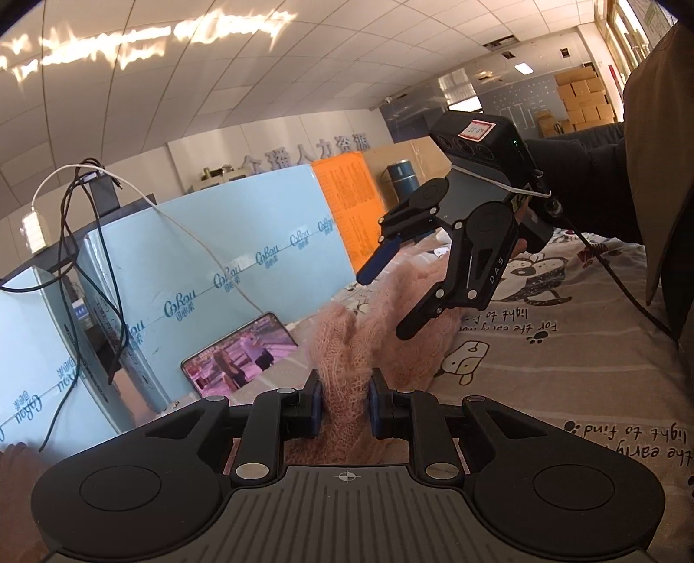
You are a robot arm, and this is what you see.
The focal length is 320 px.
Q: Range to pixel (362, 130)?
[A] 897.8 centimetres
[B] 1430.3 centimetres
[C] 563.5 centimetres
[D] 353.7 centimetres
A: [C] 563.5 centimetres
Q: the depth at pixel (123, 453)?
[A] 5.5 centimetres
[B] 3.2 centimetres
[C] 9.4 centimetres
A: [A] 5.5 centimetres
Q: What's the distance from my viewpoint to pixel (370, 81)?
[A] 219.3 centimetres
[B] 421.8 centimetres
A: [B] 421.8 centimetres
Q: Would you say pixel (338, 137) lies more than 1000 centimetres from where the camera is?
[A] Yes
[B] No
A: [B] No
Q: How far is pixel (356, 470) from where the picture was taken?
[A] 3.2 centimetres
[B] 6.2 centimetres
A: [B] 6.2 centimetres
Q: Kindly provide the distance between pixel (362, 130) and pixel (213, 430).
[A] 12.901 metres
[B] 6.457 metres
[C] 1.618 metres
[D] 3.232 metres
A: [B] 6.457 metres
